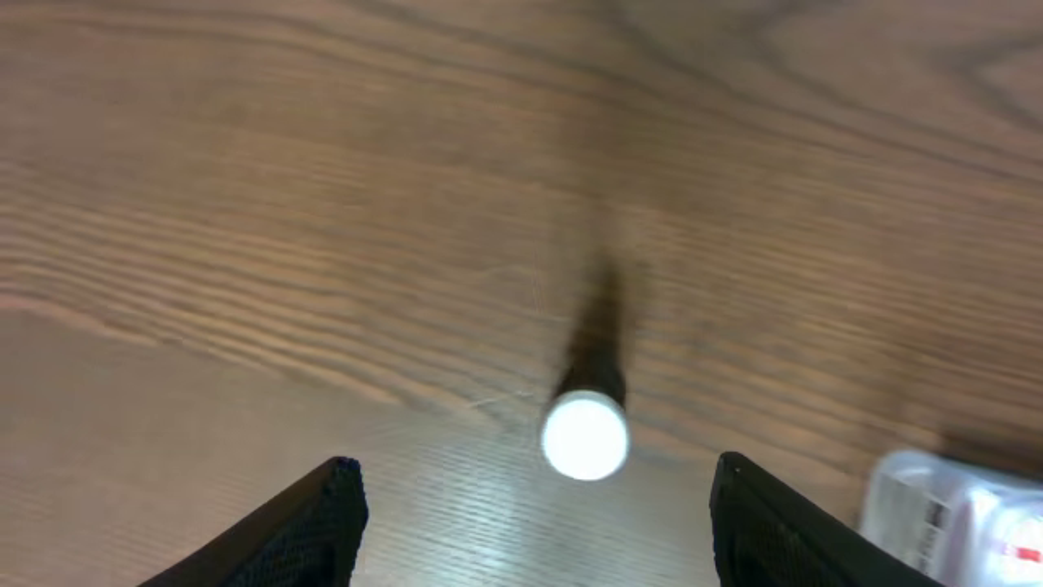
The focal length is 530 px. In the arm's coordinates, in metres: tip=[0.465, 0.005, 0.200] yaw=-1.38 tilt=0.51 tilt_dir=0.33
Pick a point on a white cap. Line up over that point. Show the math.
White cap: pixel (584, 424)
Spot straight below the gripper: (552, 371)
Gap right in the image ≈ 0.015 m
Gap up in the image ≈ -0.008 m
Image right, in the arm's axes = (cos(yaw), sin(yaw)) = (cos(-1.38), sin(-1.38)) = (0.190, -0.982)
Image up, in the arm's axes = (-sin(yaw), cos(yaw)) = (0.982, 0.190)
Move = gap right × image right + gap up × image up = 0.015 × (0.190, -0.982) + (-0.008) × (0.982, 0.190) = (-0.005, -0.016) m
Goal = tip + move = (0.465, 0.005) + (-0.005, -0.016) = (0.460, -0.011) m
Distance to move = √((-0.005)² + (-0.016)²) = 0.017 m
Lined up before the move (within 0.02 m)? 0.017 < 0.02, so yes
